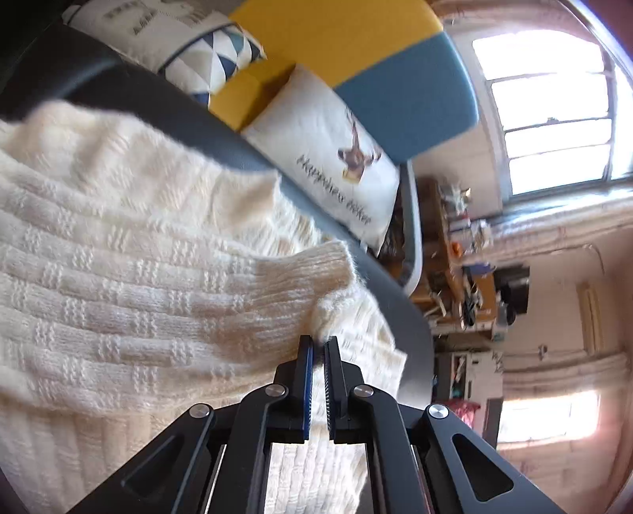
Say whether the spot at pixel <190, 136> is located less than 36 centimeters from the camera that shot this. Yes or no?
Yes.
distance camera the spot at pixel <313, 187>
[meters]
Maybe 0.545 meters.
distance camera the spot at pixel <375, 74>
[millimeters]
I'd say 488 millimeters.
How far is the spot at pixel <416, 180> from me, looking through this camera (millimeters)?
Maybe 1131 millimeters.
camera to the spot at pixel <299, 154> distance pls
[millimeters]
Close to 480 millimeters.
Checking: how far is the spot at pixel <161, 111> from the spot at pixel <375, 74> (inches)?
Around 24.3 inches.
